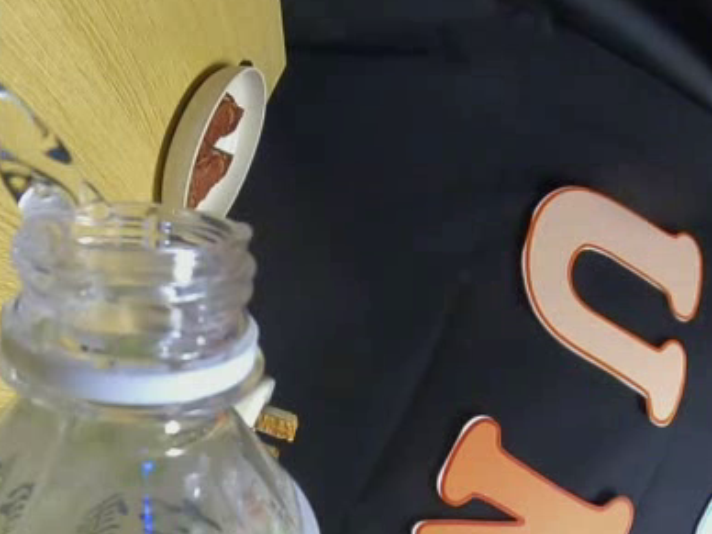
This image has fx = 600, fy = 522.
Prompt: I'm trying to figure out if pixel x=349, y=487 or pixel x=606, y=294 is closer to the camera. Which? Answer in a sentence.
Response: In the comparison between pixel x=349, y=487 and pixel x=606, y=294, the closer to the camera is pixel x=349, y=487.

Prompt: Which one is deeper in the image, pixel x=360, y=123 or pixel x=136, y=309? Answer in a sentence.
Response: Of pixel x=136, y=309 and pixel x=360, y=123, the one farther from the camera is pixel x=360, y=123.

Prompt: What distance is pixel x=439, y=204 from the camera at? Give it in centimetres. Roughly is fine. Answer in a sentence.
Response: Pixel x=439, y=204 has a depth from the camera of 85 centimetres.

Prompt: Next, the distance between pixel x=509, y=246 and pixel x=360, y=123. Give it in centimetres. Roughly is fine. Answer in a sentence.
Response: The real-world distance between pixel x=509, y=246 and pixel x=360, y=123 is approximately 28 centimetres.

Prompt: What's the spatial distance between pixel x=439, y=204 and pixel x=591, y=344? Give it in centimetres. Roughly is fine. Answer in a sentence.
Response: Pixel x=439, y=204 and pixel x=591, y=344 are 29 centimetres apart.

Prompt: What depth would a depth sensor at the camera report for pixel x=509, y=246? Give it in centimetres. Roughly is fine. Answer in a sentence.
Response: From the lens, pixel x=509, y=246 is about 83 centimetres away.

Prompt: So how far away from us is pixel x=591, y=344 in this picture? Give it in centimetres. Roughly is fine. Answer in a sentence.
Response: From the look of it, pixel x=591, y=344 is 80 centimetres from the camera.

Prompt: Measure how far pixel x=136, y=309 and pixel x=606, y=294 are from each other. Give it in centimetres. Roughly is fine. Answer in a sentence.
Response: The segment joining pixel x=136, y=309 and pixel x=606, y=294 has a length of 86 centimetres.

